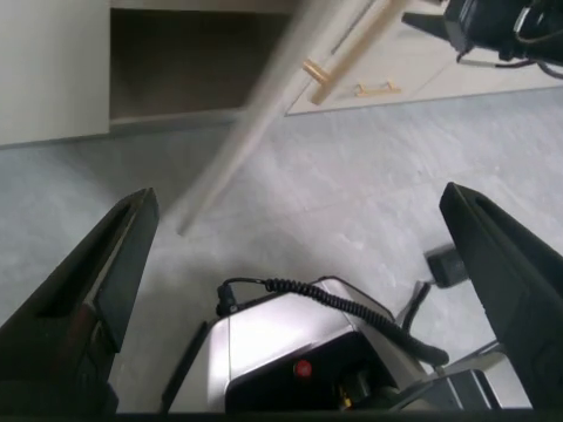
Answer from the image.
how far away is the spot at pixel (487, 178) from the camera in this shot
Options: 79 cm | 126 cm | 201 cm
126 cm
Say the depth of the spot at pixel (411, 284).
Options: 34 cm | 58 cm | 20 cm | 100 cm
100 cm
Tell me which of the spot at pixel (69, 67) and the spot at pixel (176, 156) is more distant from the lens.
Options: the spot at pixel (176, 156) | the spot at pixel (69, 67)
the spot at pixel (176, 156)
Depth comparison between the spot at pixel (192, 87) and the spot at pixel (258, 170): which is farther?
Options: the spot at pixel (258, 170) | the spot at pixel (192, 87)
the spot at pixel (258, 170)
